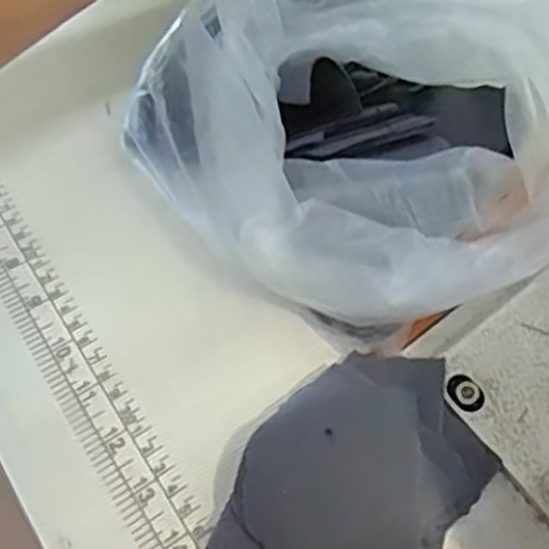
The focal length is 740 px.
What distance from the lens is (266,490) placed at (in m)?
0.290

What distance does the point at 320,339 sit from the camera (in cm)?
33.5

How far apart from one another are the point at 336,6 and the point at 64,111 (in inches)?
6.78

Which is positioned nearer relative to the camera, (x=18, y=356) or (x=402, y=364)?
(x=402, y=364)

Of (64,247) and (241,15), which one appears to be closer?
(241,15)

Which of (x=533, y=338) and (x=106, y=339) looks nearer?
(x=533, y=338)

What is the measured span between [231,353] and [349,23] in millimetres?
160

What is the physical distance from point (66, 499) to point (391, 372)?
0.138 metres

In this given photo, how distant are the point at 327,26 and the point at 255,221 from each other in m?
0.104

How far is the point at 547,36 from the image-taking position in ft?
1.066

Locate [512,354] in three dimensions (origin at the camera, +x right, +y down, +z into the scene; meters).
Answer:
(0.100, 0.034, 0.305)

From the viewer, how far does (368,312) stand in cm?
30.8

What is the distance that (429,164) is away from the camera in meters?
0.317

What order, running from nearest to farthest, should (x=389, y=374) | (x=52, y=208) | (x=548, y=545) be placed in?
1. (x=548, y=545)
2. (x=389, y=374)
3. (x=52, y=208)

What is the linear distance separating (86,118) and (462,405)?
0.255 m

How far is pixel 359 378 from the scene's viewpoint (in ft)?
1.020

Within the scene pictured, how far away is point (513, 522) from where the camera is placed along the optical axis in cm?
28.5

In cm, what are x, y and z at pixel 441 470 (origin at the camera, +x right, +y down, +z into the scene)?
(6.5, 7.6, 28.5)

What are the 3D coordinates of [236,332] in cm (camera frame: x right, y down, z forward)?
(-1.7, 2.6, 34.4)

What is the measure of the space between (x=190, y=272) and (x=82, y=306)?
5.0 centimetres

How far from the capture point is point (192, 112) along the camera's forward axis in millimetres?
328

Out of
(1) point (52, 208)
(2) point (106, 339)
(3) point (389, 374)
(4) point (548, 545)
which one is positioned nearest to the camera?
(4) point (548, 545)

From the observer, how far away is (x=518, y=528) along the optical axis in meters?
0.284
